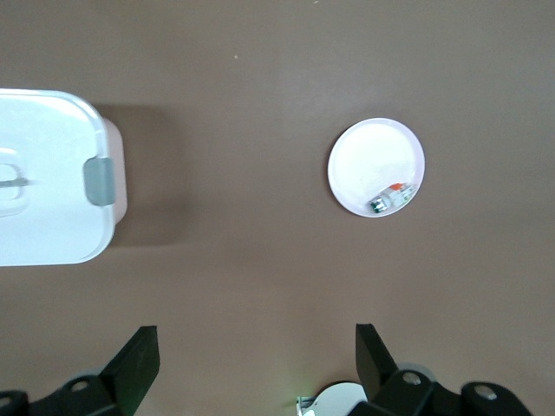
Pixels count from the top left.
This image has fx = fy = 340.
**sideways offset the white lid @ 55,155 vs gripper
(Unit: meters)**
0.29 m to the left

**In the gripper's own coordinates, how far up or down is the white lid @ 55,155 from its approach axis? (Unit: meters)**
0.10 m up

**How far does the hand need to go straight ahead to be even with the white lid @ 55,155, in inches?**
roughly 12 in

